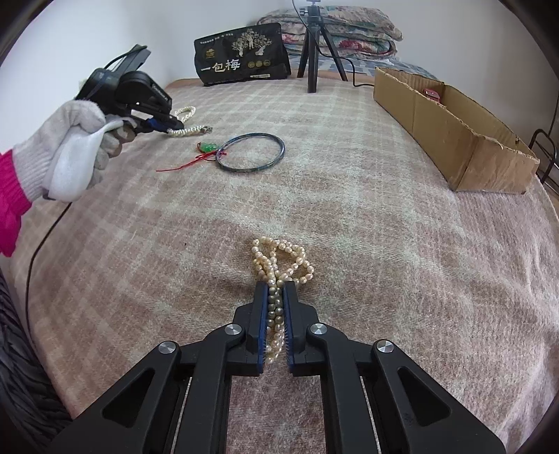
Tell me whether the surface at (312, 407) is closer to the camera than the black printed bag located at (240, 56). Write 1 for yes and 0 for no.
1
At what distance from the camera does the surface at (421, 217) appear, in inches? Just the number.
5.4
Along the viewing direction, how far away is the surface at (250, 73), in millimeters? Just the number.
404
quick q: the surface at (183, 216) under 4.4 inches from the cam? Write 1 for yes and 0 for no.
0
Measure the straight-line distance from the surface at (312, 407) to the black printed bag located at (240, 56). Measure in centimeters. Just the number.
59.2
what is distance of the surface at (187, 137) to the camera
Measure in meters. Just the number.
0.255
